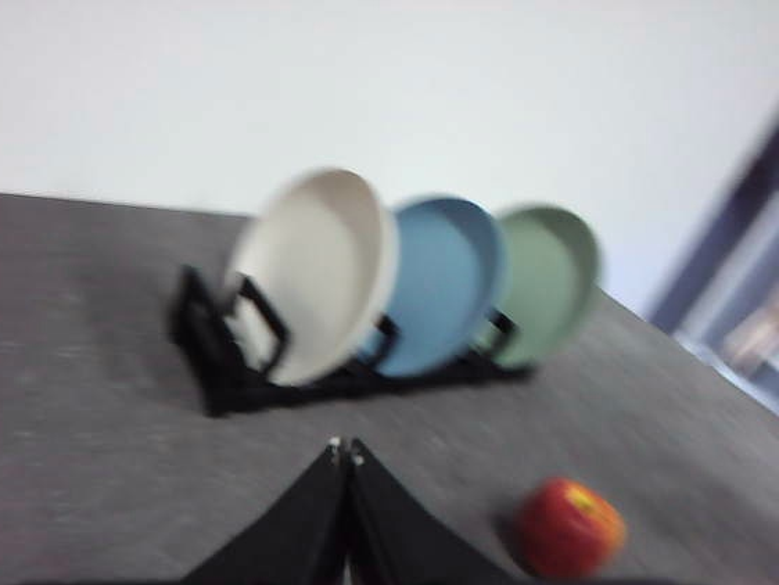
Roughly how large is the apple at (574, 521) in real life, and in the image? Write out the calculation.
Physical size ≈ 7.5 cm
Edges: (531, 565), (601, 496)
Size in the image = √((601 − 531)² + (565 − 496)²) = 98 px
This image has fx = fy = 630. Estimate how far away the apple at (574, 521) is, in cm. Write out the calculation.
Depth = focal length × physical size ÷ size in the image = 630 × 7.5 ÷ 98 = 48.2 cm
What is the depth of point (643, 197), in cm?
124.4
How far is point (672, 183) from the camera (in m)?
1.256
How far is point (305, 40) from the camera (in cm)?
77.5
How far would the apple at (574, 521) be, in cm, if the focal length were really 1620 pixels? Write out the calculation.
Depth = focal length × physical size ÷ size in the image = 1620 × 7.5 ÷ 98 = 124.0 cm
